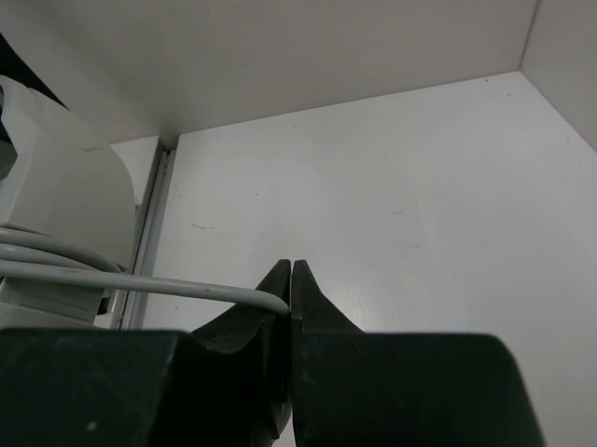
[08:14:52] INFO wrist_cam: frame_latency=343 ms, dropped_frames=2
Input: For this image, determine the depth of the point at column 481, row 141. (in centimetres)
Output: 60.9
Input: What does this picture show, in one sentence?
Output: It shows a close view of a black gripper in front of a plain white surface, with light grey cables and a pale rounded object on the left.
Input: Quick one: the point at column 65, row 205 nearer the lens than the point at column 54, row 55? Write 1 for yes and 0 for no.
Output: 1
Input: What is the depth separation between the point at column 459, row 206 and the point at column 187, row 187, the farther of the two? (in centimetres)
Output: 11.5
Input: If you measured straight from the point at column 65, row 205 to the point at column 399, row 20 with a ruler, what would you get? (in centimetres)
Output: 66.2
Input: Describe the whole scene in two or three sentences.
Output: A black gripper with its pointed fingers together fills the bottom of the view, facing a mostly bare white surface with a few faint marks. On the left are a pale, rounded object and some light grey cables, one of which runs to the gripper. Plain pale panels border the white surface at the top and right.
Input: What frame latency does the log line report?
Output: The log line reports a frame latency of 343 ms.
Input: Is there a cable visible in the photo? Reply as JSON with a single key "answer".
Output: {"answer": "yes"}
